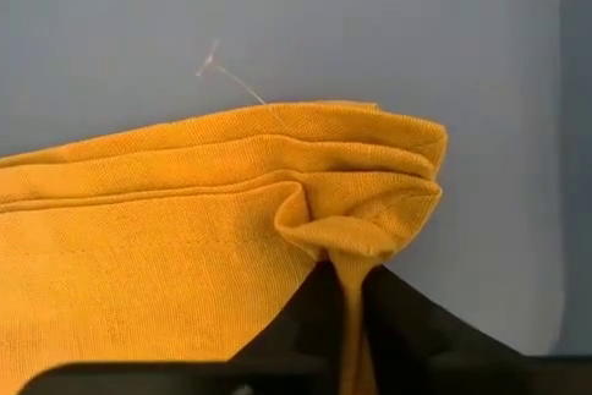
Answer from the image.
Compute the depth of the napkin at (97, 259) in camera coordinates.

4.4 inches.

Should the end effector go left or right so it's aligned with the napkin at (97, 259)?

Left.

